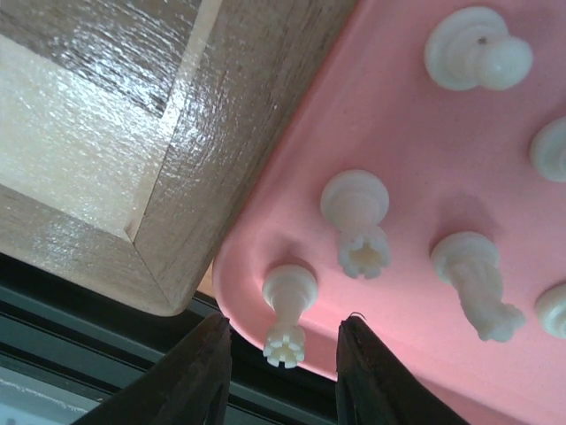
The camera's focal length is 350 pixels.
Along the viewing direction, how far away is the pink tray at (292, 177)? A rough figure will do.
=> 9 centimetres, roughly.
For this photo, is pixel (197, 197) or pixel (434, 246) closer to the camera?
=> Pixel (197, 197) is closer.
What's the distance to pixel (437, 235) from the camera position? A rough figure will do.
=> Somewhere near 10 centimetres.
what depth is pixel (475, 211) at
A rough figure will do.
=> 9 centimetres from the camera.
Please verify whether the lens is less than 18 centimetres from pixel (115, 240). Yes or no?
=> yes
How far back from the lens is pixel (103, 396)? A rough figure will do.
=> I'd say 17 centimetres.
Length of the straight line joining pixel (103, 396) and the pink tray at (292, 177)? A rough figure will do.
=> 15 centimetres
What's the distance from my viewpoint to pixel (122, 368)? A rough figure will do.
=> I'd say 15 centimetres.
